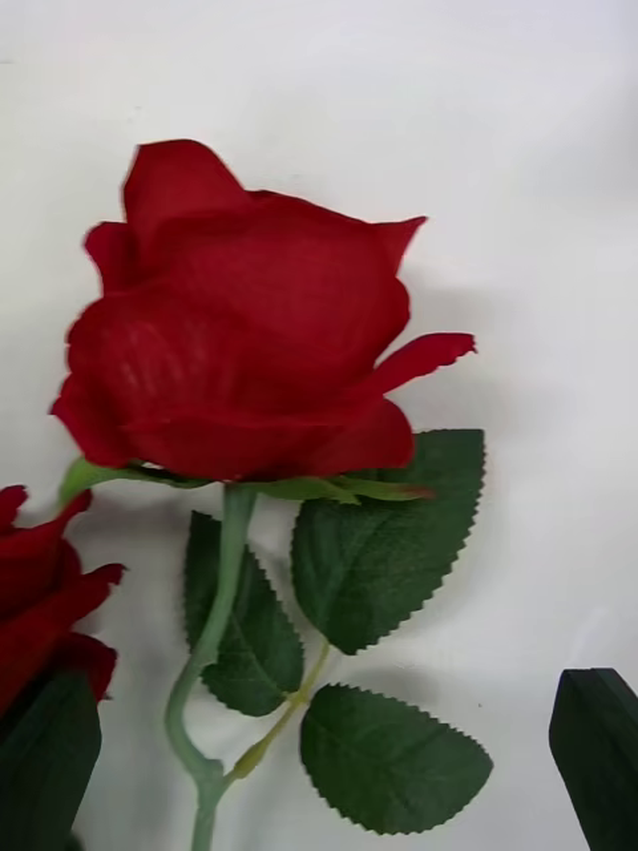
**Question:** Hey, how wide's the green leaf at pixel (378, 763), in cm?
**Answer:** 3.1 centimetres

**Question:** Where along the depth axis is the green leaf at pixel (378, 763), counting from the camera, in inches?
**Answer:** 5.0 inches

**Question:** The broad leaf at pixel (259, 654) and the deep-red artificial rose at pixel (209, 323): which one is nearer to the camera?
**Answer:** the deep-red artificial rose

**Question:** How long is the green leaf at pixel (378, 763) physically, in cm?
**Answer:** 4.4 centimetres

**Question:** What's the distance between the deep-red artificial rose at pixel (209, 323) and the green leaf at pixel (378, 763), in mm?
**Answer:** 112 millimetres

